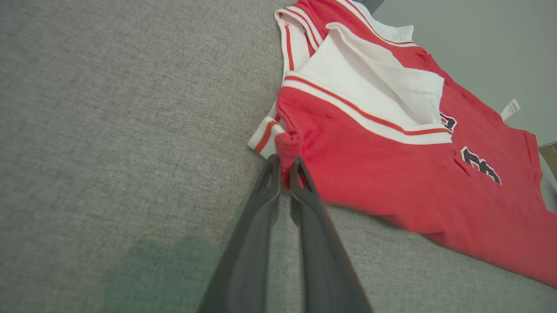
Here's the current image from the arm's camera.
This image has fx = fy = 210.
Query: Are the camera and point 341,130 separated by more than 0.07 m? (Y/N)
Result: Y
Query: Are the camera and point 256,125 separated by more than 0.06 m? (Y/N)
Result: Y
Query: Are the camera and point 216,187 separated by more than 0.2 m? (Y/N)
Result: N
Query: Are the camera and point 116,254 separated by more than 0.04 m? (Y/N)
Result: Y
